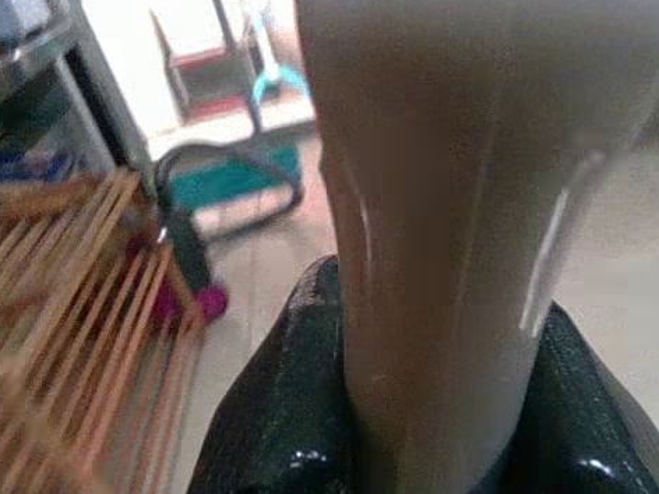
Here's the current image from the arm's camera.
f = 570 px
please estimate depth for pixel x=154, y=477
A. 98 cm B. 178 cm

A

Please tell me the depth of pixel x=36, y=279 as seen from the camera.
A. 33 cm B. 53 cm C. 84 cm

C

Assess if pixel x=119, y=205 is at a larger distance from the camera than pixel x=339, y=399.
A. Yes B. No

A

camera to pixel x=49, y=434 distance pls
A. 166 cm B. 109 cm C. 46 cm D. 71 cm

D

